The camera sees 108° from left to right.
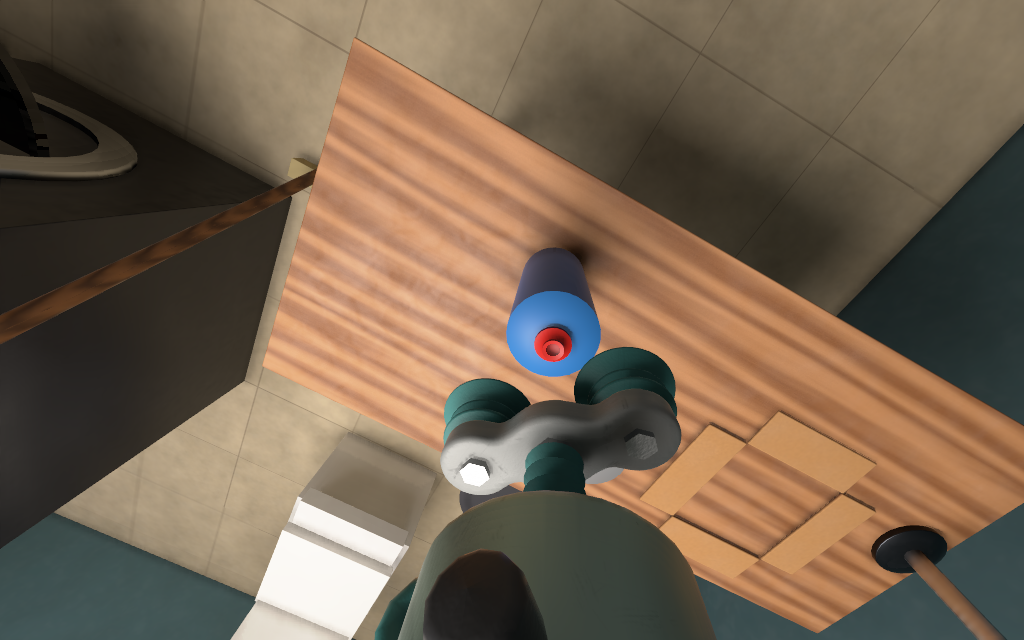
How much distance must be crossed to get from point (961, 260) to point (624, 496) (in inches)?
46.91

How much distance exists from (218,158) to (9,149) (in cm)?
51.9

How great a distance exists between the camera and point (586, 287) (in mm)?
335

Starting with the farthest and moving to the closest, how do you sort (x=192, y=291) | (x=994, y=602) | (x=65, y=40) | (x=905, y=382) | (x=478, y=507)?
(x=65, y=40), (x=192, y=291), (x=994, y=602), (x=905, y=382), (x=478, y=507)

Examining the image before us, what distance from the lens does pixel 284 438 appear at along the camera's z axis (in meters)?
1.720

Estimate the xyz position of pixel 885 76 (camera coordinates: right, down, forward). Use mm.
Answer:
(1008, -657, 1009)

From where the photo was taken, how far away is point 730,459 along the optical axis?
20.17 inches

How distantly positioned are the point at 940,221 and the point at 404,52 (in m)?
1.649

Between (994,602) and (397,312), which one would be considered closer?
(397,312)

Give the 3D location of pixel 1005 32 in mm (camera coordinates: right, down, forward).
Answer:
(1257, -732, 951)

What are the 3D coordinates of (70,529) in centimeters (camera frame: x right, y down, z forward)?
(-245.9, 116.7, 208.0)

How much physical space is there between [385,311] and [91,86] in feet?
5.281

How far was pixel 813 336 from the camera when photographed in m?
0.443

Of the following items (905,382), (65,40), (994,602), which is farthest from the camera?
(65,40)

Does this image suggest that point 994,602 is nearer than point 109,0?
Yes

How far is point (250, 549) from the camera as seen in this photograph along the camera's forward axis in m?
2.051

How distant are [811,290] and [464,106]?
4.423 feet

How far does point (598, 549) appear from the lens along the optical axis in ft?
0.176

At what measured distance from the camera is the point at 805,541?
552mm

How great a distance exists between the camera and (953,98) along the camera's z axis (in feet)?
3.319

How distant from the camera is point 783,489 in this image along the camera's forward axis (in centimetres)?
52.9

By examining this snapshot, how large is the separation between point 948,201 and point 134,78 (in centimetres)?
254.0

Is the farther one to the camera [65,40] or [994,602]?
[65,40]
